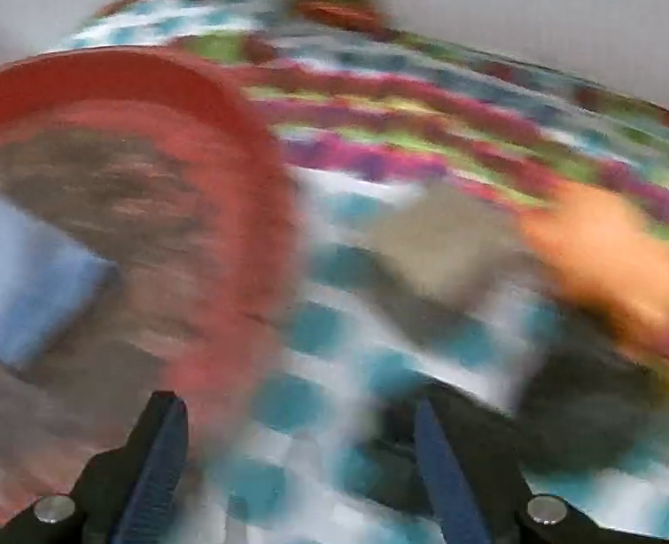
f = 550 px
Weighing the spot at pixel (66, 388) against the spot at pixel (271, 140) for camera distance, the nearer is the spot at pixel (66, 388).
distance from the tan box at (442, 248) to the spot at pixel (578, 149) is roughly 15.5 centimetres
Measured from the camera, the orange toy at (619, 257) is 19.0 centimetres away.
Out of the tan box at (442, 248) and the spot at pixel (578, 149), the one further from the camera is the spot at pixel (578, 149).
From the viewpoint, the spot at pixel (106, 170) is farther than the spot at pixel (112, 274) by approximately 4.6 centimetres.
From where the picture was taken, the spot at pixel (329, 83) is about 32.8 centimetres away.
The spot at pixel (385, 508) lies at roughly 17.4 centimetres from the camera.
